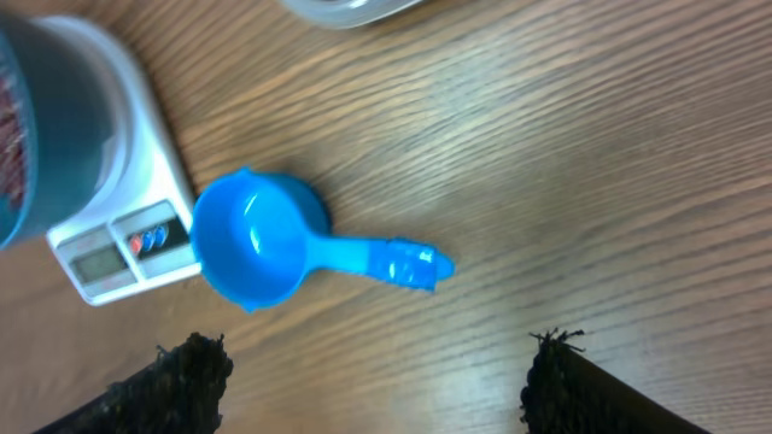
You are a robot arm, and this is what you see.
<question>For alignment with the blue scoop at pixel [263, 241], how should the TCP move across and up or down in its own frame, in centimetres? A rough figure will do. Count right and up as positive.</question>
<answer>(-9, -7)</answer>
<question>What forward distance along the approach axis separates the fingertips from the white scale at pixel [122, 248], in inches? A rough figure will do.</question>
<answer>8</answer>
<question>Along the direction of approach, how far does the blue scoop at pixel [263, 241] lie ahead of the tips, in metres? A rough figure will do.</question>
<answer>0.18</answer>
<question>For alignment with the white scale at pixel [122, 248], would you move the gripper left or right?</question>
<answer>left</answer>
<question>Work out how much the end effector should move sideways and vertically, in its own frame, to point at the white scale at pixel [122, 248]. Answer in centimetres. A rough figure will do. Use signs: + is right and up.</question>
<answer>(-22, -9)</answer>
